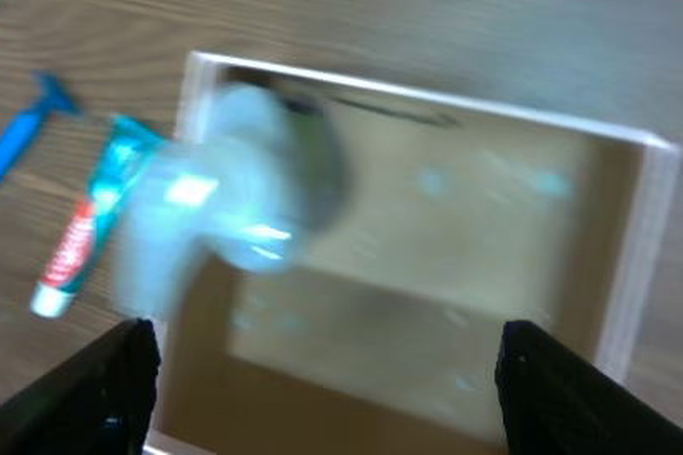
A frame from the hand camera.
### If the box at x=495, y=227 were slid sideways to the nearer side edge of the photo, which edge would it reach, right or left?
right

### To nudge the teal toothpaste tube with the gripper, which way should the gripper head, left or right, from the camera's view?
left

